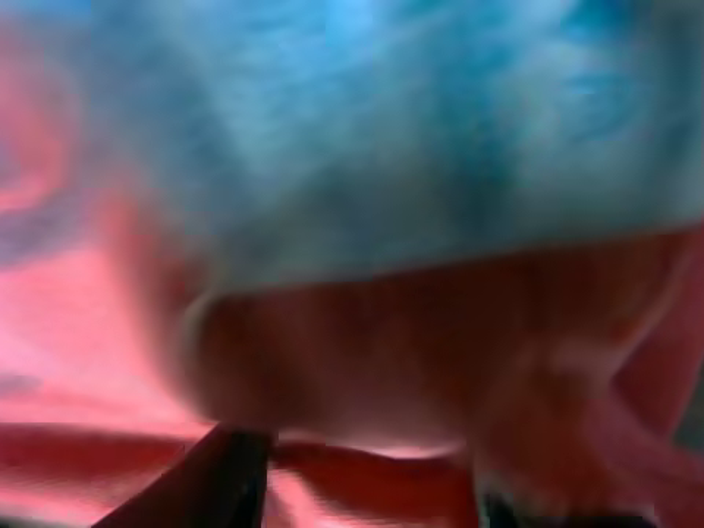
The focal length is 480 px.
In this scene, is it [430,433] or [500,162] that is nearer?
[500,162]

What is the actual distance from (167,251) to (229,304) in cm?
1.7

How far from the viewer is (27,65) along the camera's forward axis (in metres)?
0.09

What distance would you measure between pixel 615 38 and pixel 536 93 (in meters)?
0.01

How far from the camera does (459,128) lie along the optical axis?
0.253ft

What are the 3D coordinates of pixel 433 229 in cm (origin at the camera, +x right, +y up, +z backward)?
(1.5, 0.6, -8.8)

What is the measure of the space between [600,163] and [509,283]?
0.085 ft

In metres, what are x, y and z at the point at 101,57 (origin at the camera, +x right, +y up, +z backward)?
(-0.045, 0.037, -0.087)

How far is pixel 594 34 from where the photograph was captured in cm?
6.5

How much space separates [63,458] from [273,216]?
10.2 centimetres

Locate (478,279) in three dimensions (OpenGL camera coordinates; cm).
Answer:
(2.4, -0.3, -8.9)

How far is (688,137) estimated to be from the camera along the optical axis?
2.72 inches

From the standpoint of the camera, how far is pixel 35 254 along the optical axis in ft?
0.37

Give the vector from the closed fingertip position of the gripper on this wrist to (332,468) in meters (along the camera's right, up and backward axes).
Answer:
(-0.008, -0.012, -0.014)

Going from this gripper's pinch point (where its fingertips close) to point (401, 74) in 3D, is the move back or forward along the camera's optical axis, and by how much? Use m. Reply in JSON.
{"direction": "back", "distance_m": 0.021}

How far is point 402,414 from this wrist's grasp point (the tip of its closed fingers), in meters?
0.01

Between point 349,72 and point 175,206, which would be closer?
point 349,72

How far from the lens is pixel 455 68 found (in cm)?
7.1

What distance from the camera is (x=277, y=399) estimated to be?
10.9 centimetres

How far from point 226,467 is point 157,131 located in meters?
0.06

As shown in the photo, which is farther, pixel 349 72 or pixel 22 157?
pixel 22 157

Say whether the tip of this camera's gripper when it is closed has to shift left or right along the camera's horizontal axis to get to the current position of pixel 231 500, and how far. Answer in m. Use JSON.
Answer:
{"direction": "left", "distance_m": 0.021}

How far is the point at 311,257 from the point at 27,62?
2.57 inches

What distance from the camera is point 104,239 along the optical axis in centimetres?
10.6

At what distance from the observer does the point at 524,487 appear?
0.222ft
